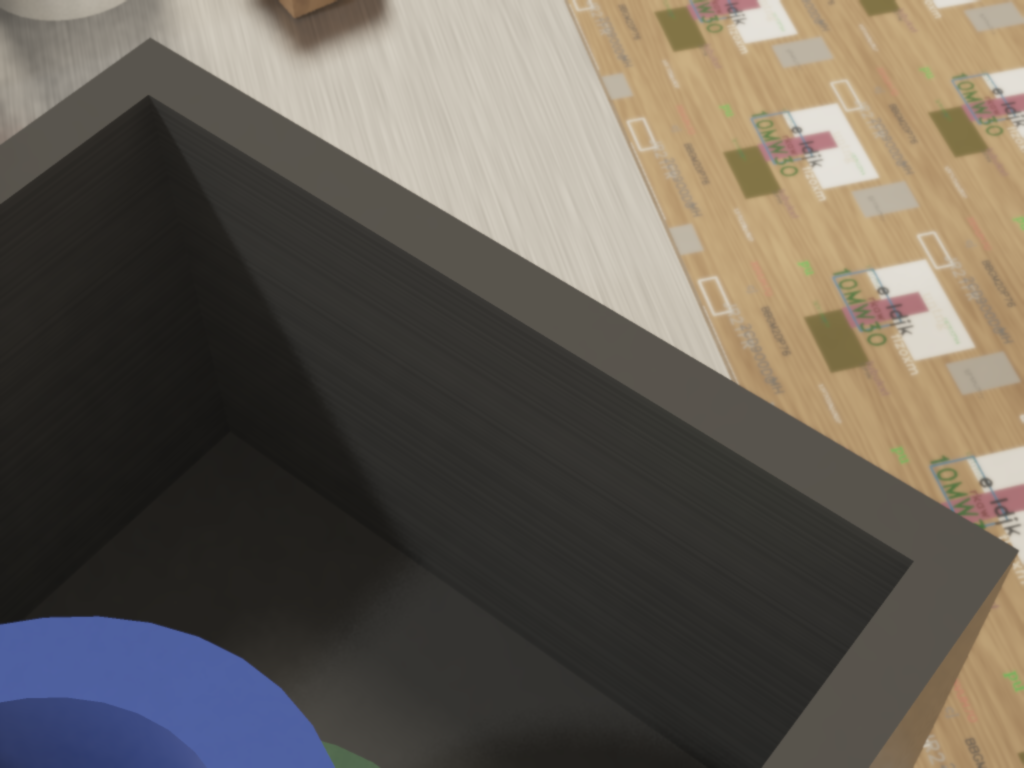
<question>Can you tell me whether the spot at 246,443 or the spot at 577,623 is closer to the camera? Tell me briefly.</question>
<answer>The spot at 577,623, by the look of it.</answer>
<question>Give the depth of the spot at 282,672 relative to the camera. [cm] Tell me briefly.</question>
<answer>I'd say 37.2 centimeters.</answer>
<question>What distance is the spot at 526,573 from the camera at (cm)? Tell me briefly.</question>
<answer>It's roughly 35.3 centimeters from the lens.</answer>
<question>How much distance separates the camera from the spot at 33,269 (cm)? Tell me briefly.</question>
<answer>I'd estimate 31.9 centimeters.</answer>
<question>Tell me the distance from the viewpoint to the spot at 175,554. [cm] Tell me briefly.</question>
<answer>Depth: 39.1 centimeters.</answer>
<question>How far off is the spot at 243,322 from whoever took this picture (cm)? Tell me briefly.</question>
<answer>It's 36.3 centimeters away.</answer>
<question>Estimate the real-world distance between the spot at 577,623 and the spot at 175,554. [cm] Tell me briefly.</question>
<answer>Roughly 10.5 centimeters.</answer>
